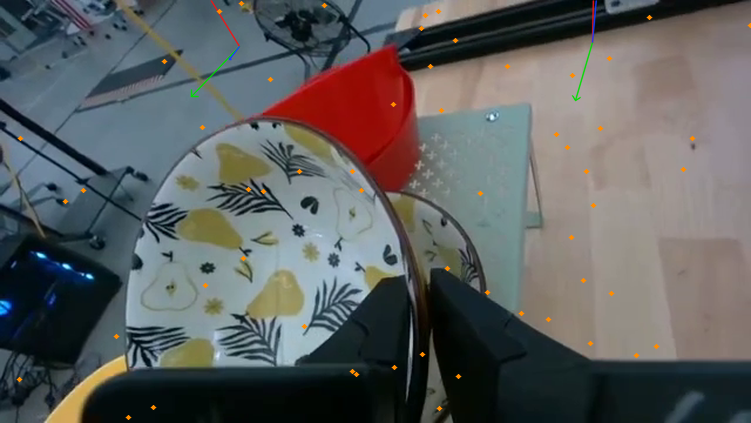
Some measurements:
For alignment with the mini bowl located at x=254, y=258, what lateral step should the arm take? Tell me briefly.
For the mini bowl located at x=254, y=258: 63mm to the left.
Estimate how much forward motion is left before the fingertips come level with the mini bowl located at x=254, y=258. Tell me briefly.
Approx. 48mm.
